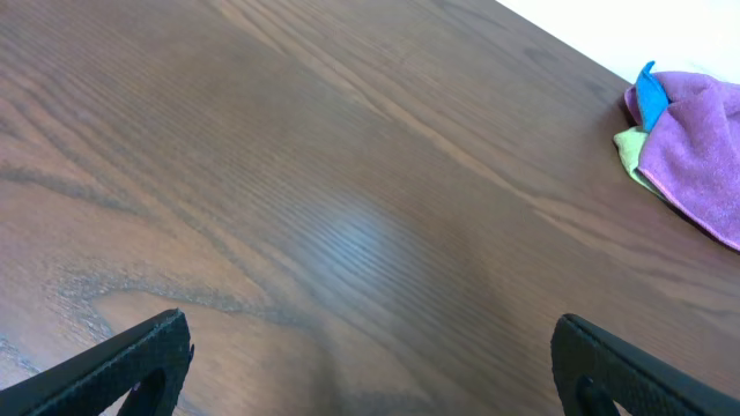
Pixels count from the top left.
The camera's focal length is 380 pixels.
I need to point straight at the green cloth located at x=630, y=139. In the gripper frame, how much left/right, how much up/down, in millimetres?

279 mm to the right, 28 mm down

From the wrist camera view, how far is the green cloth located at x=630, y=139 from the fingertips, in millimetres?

425 mm

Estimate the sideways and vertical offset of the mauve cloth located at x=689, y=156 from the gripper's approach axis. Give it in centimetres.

31.2 cm to the right, 3.5 cm down

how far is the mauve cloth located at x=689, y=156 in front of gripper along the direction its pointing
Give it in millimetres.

279 mm

